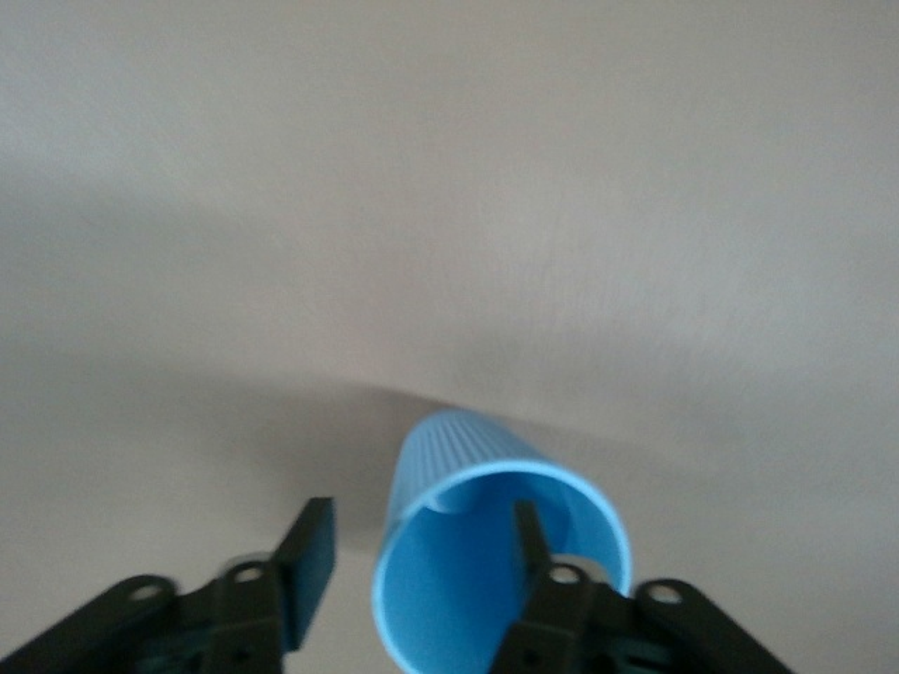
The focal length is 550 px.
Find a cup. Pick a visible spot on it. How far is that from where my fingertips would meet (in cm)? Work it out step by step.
Where the fingertips would meet: pixel (419, 548), depth: about 16.4 cm
Cup: pixel (447, 597), depth: about 19.5 cm
Forward = object depth - fingertip depth = 19.5 - 16.4 = 3.1 cm
Right of the fingertips: about 0.8 cm
Down from the fingertips: about 2.9 cm
Distance = sqrt(forward^2 + right^2 + down^2) = sqrt(3.1^2 + 0.8^2 + 2.9^2) = 4.3 cm
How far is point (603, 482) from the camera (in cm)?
28.3
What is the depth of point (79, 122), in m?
0.226
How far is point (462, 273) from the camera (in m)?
0.258
